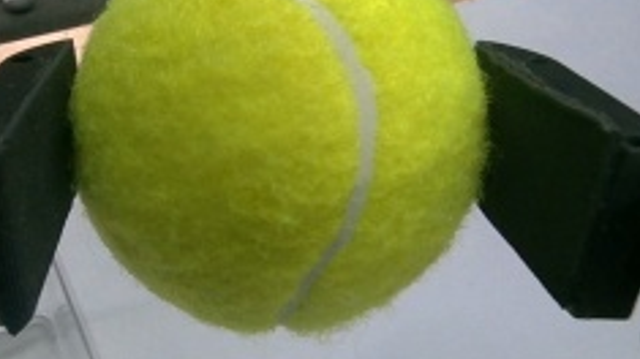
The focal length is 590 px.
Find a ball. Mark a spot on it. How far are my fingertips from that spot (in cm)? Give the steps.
Where the fingertips would meet: at (259, 107), depth ≈ 10.8 cm
Ball: at (276, 126), depth ≈ 8.1 cm
Ahead = object depth - fingertip depth = 8.1 - 10.8 = -2.7 cm
Right of the fingertips ≈ 0.1 cm
Down from the fingertips ≈ 0.4 cm
Straight-line distance = √(ahead² + right² + down²) = √((-2.7)² + 0.1² + 0.4²) = 2.7 cm
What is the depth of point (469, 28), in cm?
47.2
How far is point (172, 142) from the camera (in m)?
0.086
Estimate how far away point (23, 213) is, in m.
0.083
